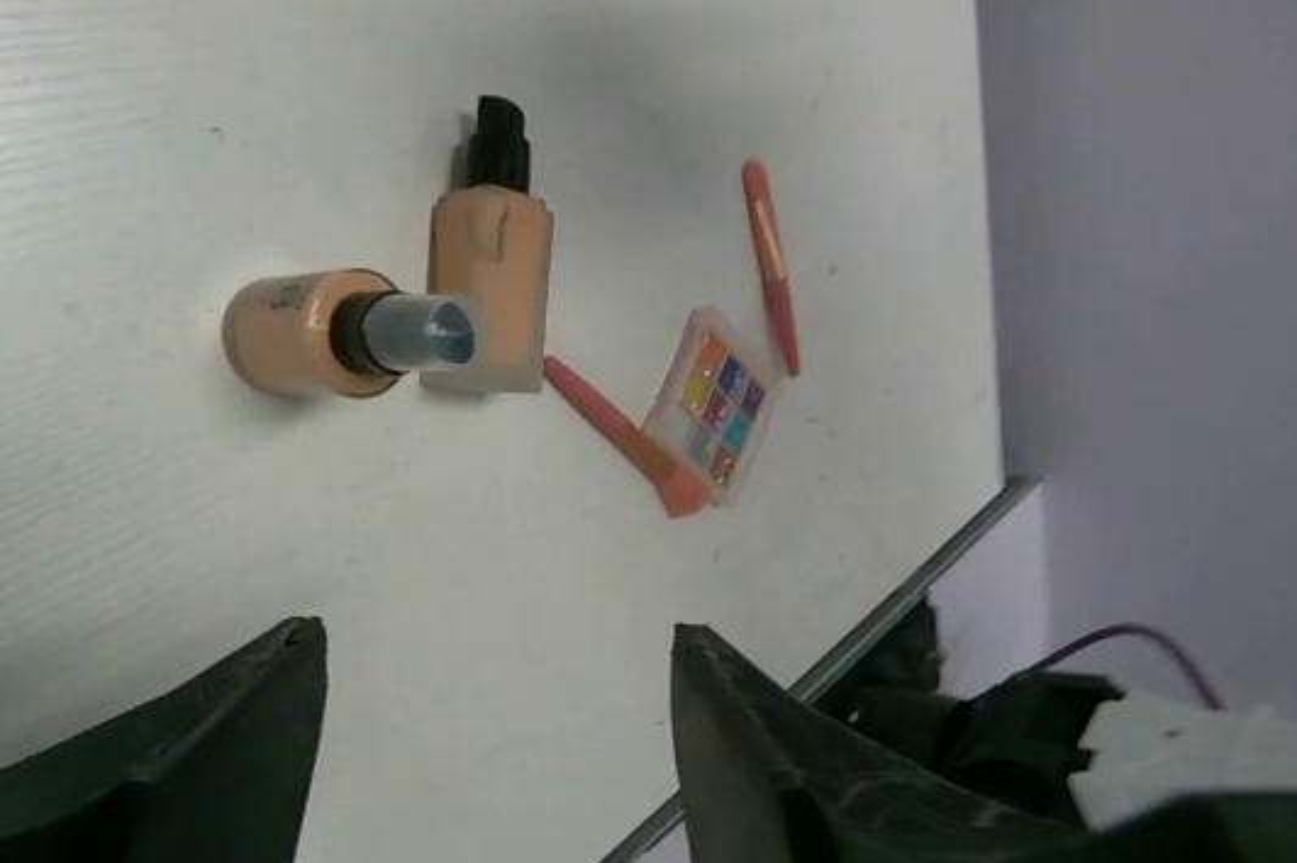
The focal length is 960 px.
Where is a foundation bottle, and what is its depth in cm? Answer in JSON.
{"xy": [488, 249], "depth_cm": 32.5}
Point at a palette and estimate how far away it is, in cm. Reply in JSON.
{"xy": [710, 413], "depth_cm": 45.4}
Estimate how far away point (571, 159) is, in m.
0.381
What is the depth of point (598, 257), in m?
0.398
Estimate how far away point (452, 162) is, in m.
0.343
